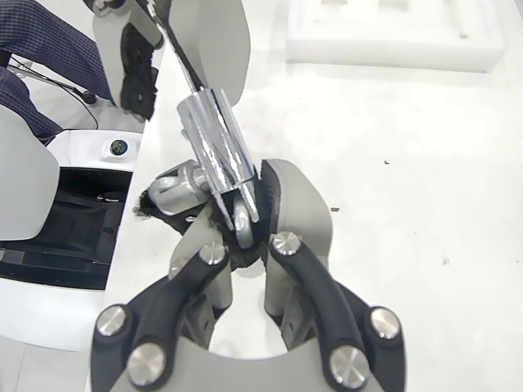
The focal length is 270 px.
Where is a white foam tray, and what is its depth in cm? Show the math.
Location: (366, 9)
Edge pixels: (290, 4), (497, 15)
Span in pixels = √((497 - 290)² + (15 - 4)²) = 207 px
Real span ≈ 30.2 cm
Distance from the camera = focal length · real span / span in pixels = 270 · 30.2 / 207 = 39.4 cm
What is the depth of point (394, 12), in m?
0.384
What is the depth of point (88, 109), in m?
1.294
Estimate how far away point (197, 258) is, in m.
0.087
